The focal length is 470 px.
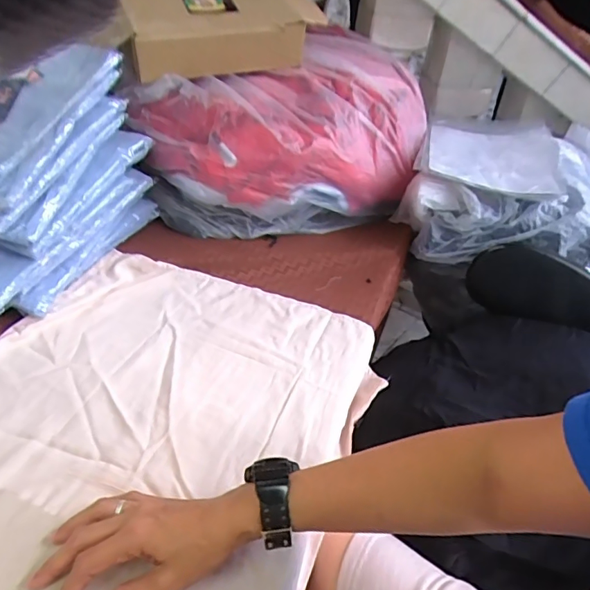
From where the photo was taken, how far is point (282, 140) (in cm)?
69.1

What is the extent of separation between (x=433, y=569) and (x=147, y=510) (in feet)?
1.06

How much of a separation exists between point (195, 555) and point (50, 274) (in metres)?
0.42

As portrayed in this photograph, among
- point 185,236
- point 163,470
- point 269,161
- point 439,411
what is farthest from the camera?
point 185,236

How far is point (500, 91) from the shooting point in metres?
1.07

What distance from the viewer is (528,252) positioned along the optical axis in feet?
2.38

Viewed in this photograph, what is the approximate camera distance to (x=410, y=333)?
53.92 inches

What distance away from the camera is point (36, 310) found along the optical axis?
60.5 centimetres

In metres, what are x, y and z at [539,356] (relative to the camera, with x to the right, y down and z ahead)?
(0.329, 0.083, 0.631)

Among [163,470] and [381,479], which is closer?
[381,479]

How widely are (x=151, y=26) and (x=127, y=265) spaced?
347mm

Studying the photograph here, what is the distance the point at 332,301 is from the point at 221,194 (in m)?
0.24

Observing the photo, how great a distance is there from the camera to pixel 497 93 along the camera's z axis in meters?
1.07

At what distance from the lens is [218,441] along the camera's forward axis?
50.9cm

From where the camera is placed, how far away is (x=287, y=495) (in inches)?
15.19

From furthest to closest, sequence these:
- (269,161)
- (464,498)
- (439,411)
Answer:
(269,161) → (439,411) → (464,498)

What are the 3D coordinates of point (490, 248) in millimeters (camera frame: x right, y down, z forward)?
(311, -74, 744)

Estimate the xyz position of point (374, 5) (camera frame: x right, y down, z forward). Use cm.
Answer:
(17.0, -61.8, 99.8)

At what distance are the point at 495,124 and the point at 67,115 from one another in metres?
0.83

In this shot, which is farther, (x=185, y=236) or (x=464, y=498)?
(x=185, y=236)

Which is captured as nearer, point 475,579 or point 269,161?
point 475,579

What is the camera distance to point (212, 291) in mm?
709

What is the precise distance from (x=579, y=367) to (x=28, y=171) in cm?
72.6
